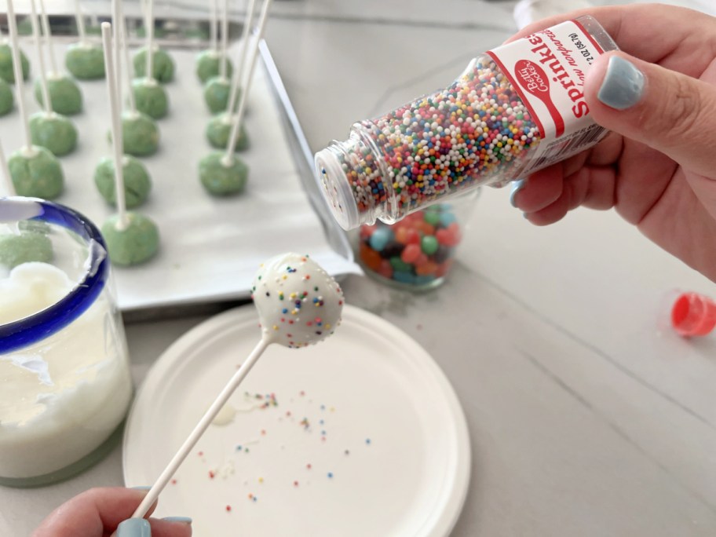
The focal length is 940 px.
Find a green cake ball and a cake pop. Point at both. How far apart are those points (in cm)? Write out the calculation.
Green cake ball: pixel (130, 181), depth: about 53.2 cm
Cake pop: pixel (281, 322), depth: about 37.0 cm
Offset in the image plane: about 12.1 cm
Depth offset = 53.2 - 37.0 = 16.2 cm
Total distance = sqrt(offset in the image plane^2 + depth offset^2) = sqrt(12.1^2 + 16.2^2) = 20.2 cm
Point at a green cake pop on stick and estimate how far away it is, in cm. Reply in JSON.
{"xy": [125, 224], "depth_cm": 49.7}
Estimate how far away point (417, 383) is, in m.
0.474
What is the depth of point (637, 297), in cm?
56.4
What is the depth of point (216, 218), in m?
0.554
